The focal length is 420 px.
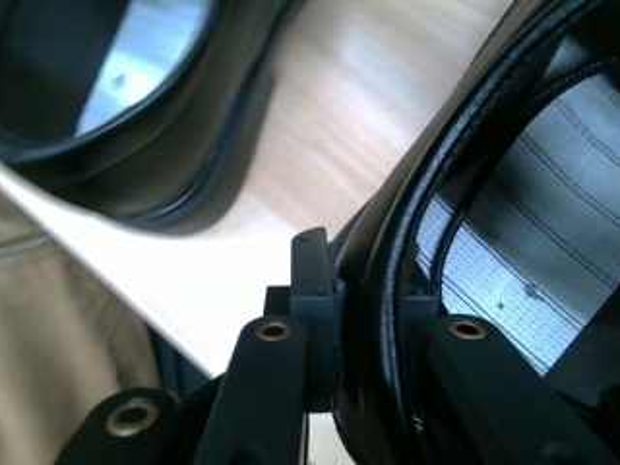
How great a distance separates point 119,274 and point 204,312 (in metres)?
0.05

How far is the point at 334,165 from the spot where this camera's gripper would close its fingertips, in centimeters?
9.3

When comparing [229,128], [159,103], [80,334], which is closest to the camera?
[159,103]

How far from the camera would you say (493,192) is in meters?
0.19

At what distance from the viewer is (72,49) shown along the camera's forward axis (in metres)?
0.17

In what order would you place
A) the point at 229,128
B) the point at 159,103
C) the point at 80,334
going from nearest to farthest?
the point at 159,103 → the point at 229,128 → the point at 80,334

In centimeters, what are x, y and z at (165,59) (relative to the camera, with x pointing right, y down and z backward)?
(-6.6, -7.9, -19.1)

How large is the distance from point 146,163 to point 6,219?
176mm

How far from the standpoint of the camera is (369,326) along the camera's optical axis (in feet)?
0.25

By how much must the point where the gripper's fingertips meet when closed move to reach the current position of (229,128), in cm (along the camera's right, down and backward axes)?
(-4.1, -4.9, -5.9)

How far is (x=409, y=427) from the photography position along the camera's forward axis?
0.07m

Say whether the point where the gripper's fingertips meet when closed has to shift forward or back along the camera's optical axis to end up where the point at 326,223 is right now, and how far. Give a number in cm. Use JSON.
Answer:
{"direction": "forward", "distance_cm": 8.5}

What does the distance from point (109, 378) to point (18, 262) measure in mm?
86

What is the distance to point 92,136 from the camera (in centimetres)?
11.5

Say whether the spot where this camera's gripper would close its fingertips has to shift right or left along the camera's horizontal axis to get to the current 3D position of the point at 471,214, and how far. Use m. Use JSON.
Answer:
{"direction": "right", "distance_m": 0.063}

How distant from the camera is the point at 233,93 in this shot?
0.16 metres

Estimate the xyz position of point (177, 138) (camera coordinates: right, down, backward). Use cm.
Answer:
(-4.4, -3.1, -13.9)

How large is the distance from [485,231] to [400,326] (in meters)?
0.13

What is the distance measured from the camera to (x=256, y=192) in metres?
0.20

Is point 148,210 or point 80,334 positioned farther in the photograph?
point 80,334

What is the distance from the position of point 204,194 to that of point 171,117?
5.0 cm

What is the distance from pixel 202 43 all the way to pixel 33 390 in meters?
0.20

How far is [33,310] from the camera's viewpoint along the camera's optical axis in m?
0.24

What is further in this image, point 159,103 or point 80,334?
point 80,334

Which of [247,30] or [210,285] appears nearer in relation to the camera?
[247,30]

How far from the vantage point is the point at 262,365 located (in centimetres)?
6.3

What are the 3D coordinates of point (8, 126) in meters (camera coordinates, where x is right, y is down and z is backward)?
(-0.095, -0.033, -0.132)
